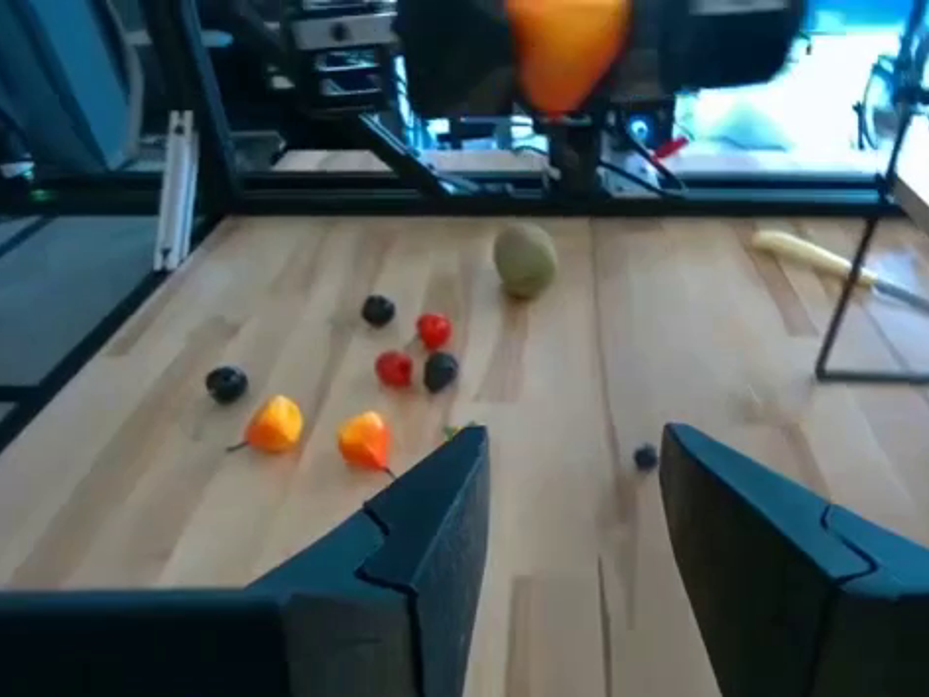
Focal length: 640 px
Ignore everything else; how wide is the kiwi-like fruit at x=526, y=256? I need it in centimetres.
Looks like 4.9cm.
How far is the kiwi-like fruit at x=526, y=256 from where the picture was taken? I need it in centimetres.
Close to 50.7cm.
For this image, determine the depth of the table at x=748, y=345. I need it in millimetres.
About 469mm.
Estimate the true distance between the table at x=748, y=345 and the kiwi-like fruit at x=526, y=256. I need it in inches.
Just about 7.1in.
